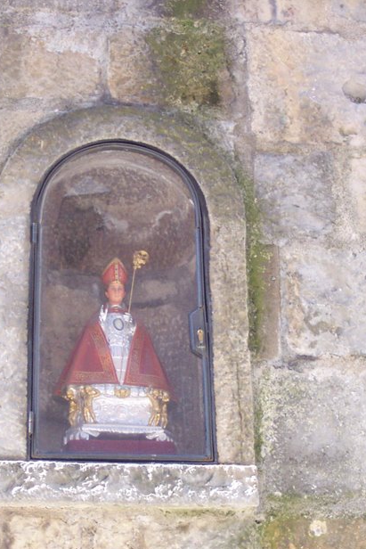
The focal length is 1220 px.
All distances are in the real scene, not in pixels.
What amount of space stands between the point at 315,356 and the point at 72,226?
0.99 meters

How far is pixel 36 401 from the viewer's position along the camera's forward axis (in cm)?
390

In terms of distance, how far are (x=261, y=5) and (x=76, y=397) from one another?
63.8 inches

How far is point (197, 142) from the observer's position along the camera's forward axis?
4289 mm

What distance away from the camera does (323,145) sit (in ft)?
14.4

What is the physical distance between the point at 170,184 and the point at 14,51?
73cm

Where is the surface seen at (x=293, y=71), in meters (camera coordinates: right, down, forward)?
(0.40, -0.73, 4.48)

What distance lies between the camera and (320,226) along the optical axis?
4.26m

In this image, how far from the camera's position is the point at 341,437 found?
400 centimetres

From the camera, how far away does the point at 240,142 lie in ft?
14.3

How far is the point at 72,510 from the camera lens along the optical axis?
3749mm

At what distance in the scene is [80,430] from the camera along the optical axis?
3973mm

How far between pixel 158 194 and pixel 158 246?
188 millimetres

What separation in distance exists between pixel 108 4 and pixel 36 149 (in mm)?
664

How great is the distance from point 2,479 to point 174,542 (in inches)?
22.4

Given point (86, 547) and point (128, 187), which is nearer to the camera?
point (86, 547)

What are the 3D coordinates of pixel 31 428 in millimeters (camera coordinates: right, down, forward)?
(-475, 482, 3831)

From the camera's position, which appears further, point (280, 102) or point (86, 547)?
point (280, 102)

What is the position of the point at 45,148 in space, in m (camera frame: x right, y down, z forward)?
(-0.47, -0.43, 4.21)

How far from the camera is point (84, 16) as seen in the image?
447 cm
